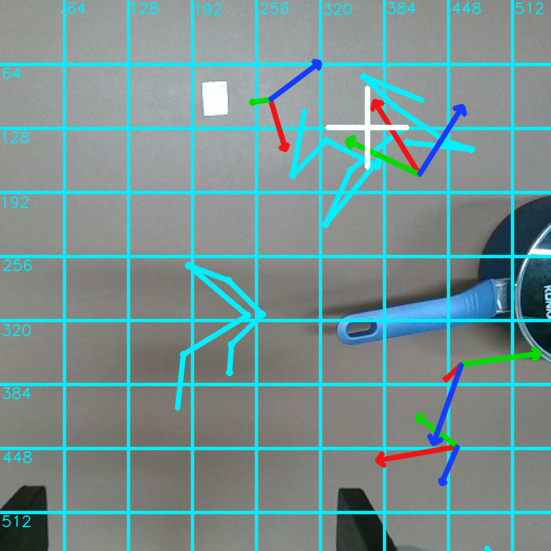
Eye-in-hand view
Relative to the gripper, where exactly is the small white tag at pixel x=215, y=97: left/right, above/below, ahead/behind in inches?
0.0 inches to the right, 9.6 inches up, 13.6 inches forward

